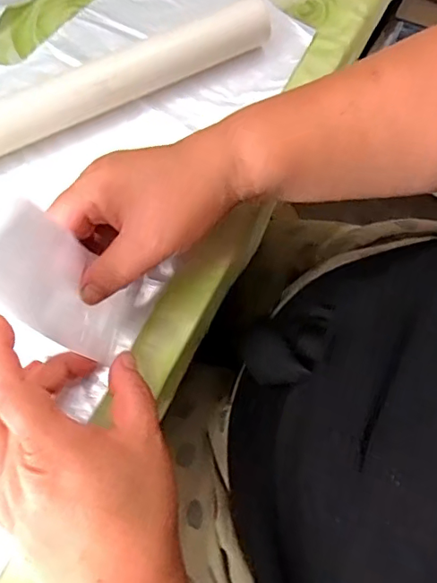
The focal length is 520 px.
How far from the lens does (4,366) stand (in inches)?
10.54

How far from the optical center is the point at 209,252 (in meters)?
0.367

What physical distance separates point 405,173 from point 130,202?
165mm

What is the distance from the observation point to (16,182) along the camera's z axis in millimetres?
380

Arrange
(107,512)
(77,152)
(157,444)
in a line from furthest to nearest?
(77,152) > (157,444) > (107,512)

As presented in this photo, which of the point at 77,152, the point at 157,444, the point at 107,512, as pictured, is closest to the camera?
the point at 107,512

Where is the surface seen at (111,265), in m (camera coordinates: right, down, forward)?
(-0.062, -0.016, 0.294)

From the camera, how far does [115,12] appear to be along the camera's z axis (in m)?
0.424

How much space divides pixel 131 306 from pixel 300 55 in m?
0.254

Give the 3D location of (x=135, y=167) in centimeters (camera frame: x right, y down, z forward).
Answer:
(-4.7, -7.0, 28.2)

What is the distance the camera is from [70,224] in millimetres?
294

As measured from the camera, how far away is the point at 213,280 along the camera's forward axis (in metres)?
0.360

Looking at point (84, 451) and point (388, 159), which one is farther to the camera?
point (388, 159)

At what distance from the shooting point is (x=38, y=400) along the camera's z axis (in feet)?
0.875

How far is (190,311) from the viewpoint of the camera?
0.354 meters

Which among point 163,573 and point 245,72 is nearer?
point 163,573

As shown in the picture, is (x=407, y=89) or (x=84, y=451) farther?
(x=407, y=89)

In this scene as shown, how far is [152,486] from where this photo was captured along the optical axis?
0.894 ft

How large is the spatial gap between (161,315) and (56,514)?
13.3 cm

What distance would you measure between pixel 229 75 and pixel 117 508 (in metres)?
0.324

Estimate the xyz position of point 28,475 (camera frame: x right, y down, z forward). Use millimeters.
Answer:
(-95, 90, 263)

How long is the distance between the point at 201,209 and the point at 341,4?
0.925 feet

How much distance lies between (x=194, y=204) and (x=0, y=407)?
5.80 inches
